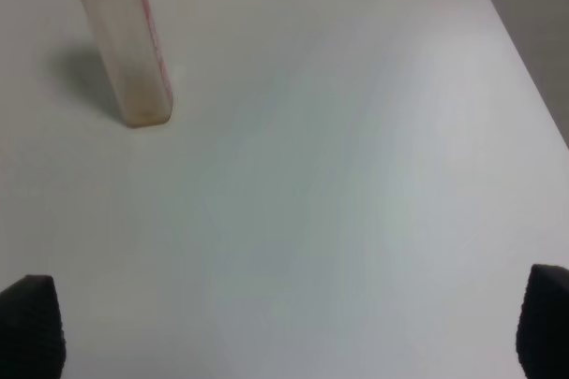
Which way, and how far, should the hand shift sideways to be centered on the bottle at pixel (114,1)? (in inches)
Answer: 4.2 inches to the left
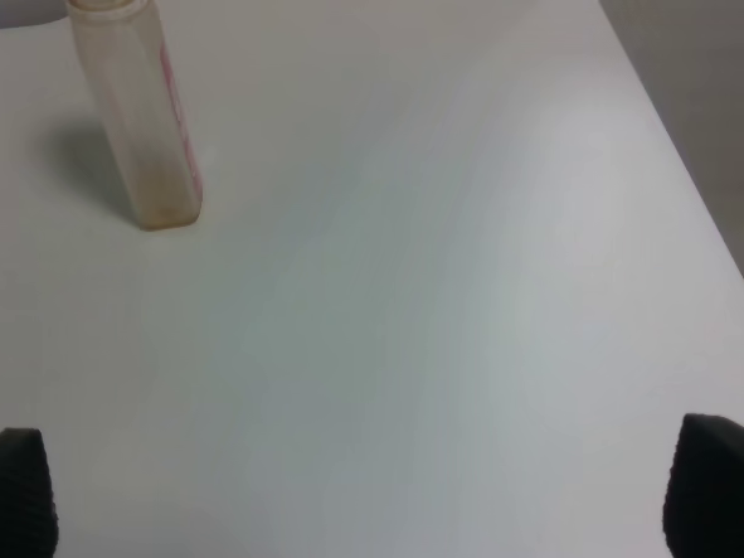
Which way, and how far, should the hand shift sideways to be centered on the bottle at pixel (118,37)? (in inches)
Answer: 4.2 inches to the left
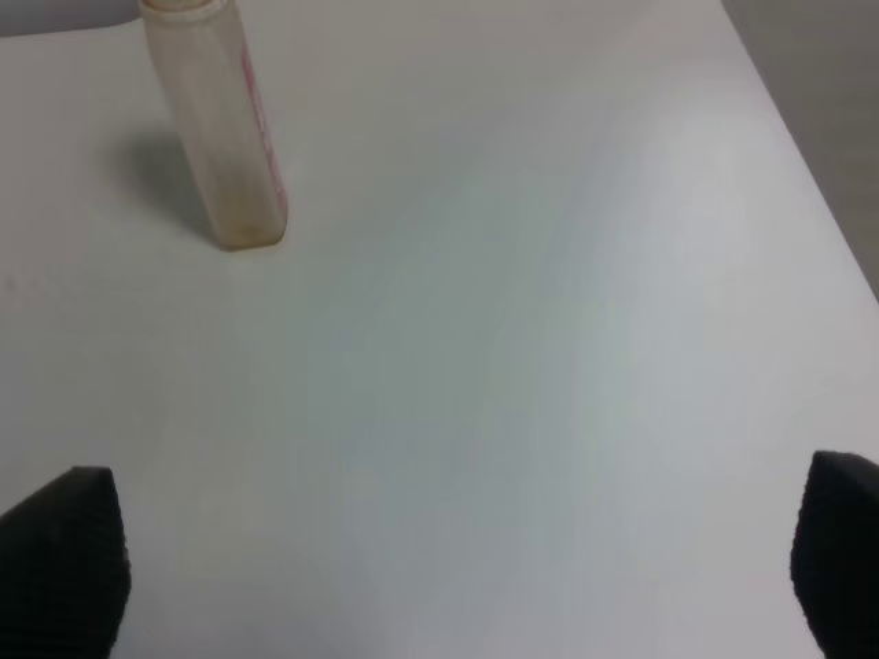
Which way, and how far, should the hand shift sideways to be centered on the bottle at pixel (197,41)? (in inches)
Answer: 4.2 inches to the left
